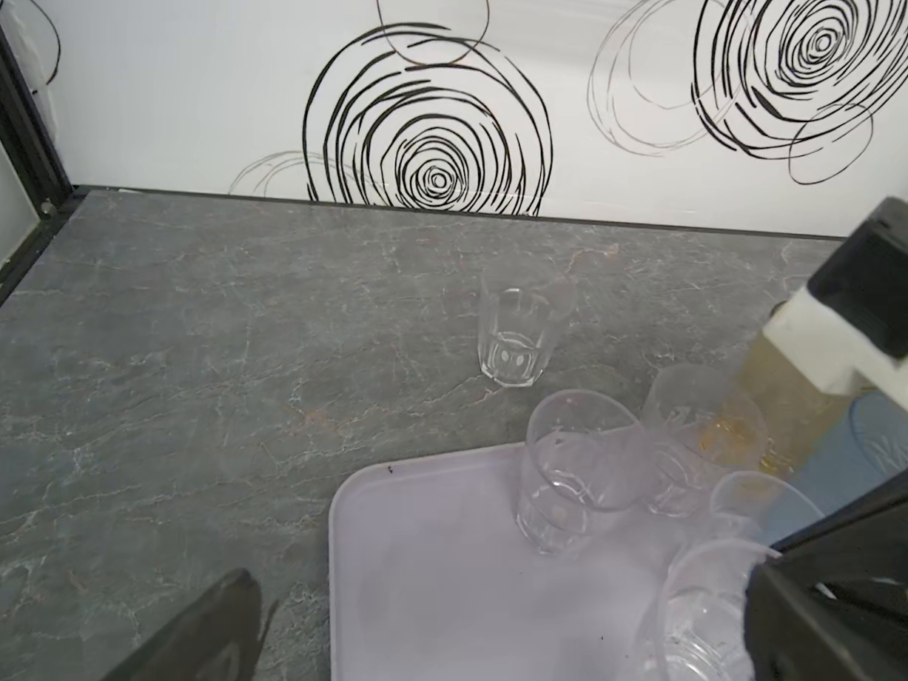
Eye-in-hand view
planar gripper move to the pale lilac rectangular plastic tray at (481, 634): 12 mm to the left; 226 mm down
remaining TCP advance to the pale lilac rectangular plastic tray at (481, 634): 133 mm
